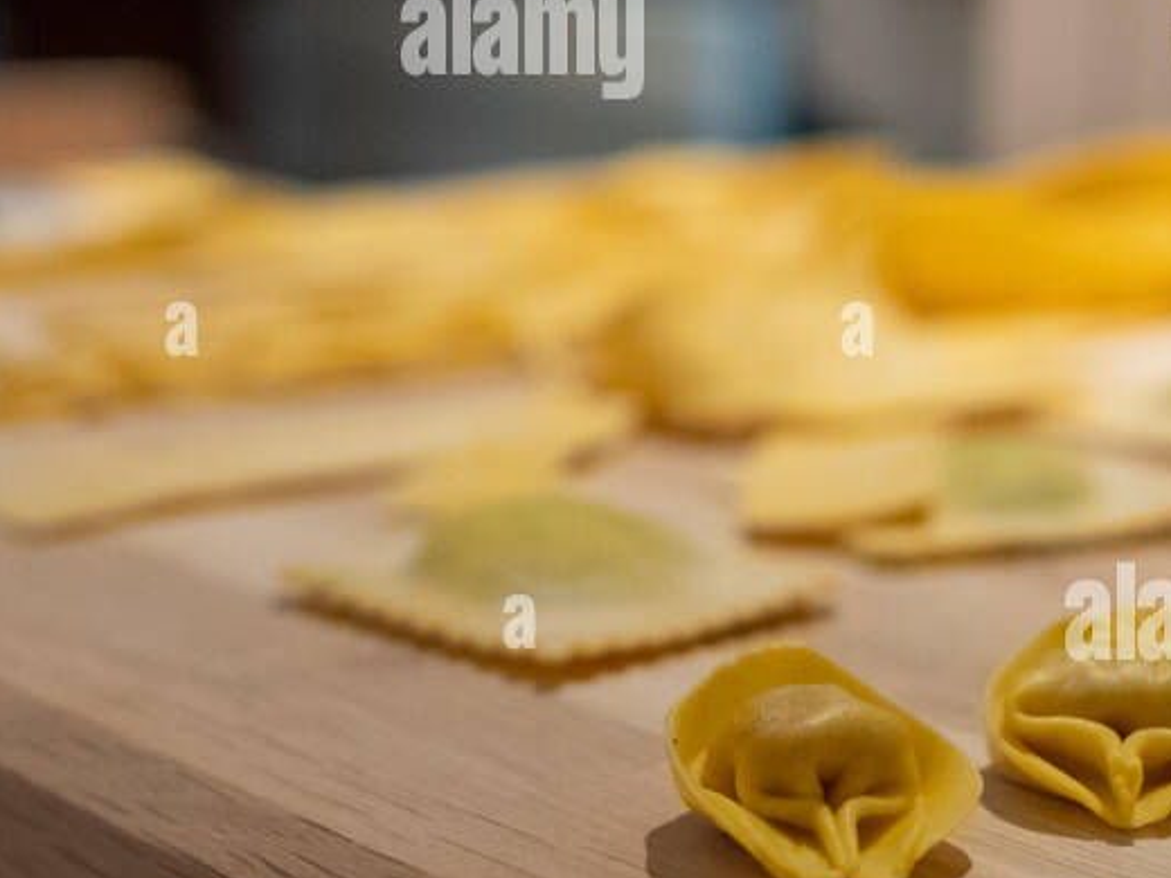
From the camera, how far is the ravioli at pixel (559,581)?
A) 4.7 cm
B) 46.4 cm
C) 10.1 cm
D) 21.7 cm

B)

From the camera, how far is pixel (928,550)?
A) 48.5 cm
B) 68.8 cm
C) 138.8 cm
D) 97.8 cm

A)

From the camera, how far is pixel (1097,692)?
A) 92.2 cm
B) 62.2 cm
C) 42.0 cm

C)

